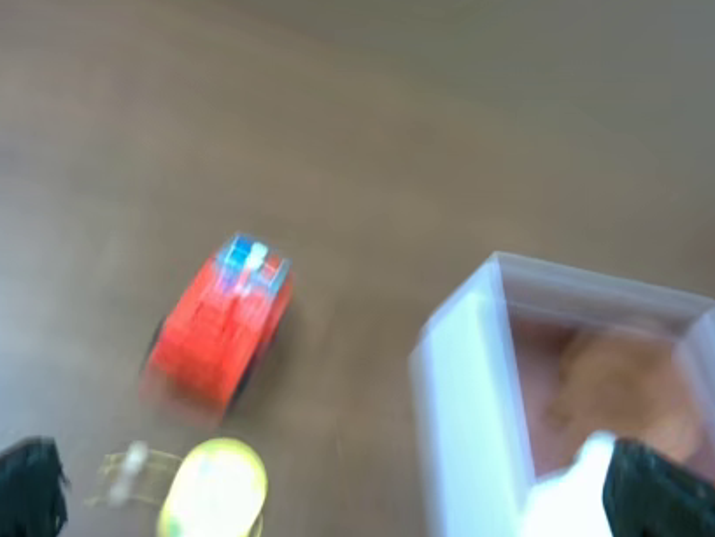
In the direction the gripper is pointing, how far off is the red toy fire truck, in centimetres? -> Around 18.2 cm
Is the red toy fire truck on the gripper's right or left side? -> Left
